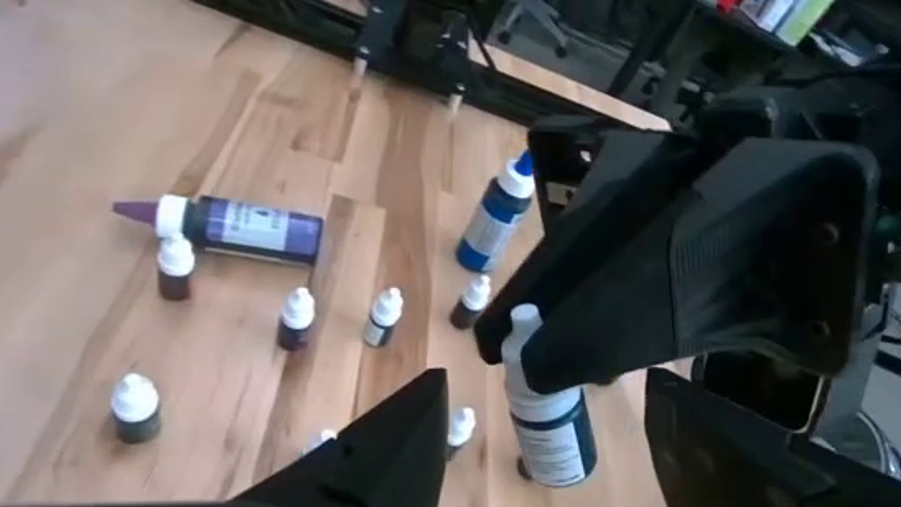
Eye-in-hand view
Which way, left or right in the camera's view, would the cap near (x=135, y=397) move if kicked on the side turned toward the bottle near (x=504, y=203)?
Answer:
left
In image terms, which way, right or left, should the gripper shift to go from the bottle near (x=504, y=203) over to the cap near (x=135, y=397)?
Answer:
left
